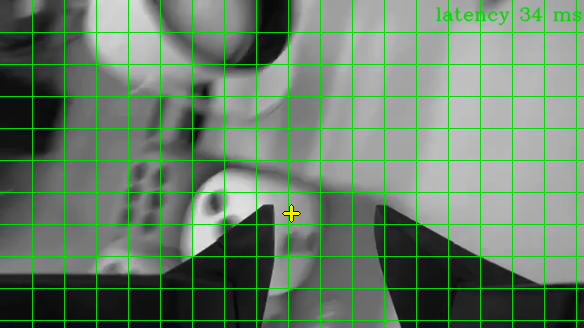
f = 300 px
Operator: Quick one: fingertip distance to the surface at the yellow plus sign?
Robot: About 12.0 cm.
